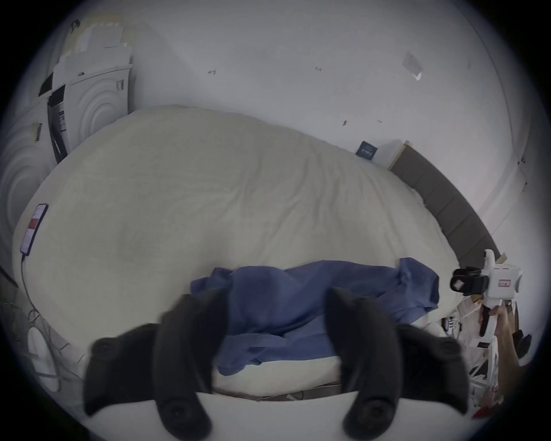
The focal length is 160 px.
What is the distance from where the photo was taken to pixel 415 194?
0.862 metres

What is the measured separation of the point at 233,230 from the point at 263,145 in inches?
16.83

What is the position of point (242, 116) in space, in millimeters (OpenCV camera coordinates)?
(-198, -626, 840)

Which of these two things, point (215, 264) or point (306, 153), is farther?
point (306, 153)

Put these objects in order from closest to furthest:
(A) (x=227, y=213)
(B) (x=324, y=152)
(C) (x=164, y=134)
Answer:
(A) (x=227, y=213), (C) (x=164, y=134), (B) (x=324, y=152)

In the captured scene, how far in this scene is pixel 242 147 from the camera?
0.534 meters

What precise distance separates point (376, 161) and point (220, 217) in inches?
57.44

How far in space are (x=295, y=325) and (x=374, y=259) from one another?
0.930 ft

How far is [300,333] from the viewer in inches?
8.08

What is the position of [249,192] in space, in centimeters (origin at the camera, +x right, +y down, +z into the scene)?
(-6.3, -6.7, 38.1)

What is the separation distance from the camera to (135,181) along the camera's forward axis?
0.292 metres

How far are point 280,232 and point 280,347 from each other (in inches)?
8.45

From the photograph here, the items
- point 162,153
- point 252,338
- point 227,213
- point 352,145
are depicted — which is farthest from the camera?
point 352,145

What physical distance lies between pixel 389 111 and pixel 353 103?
339mm

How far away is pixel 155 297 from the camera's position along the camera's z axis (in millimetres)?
180

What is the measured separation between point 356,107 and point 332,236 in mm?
1102

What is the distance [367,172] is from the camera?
0.821 meters

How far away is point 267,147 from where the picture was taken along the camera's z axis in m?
0.593

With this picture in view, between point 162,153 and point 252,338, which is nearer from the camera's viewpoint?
point 252,338

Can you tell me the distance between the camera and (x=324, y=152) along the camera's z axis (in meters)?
0.782

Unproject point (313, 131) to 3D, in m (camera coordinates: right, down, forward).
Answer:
(0.273, -0.646, 1.051)

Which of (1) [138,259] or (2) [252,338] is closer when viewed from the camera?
(2) [252,338]

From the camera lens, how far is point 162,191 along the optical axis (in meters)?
0.301
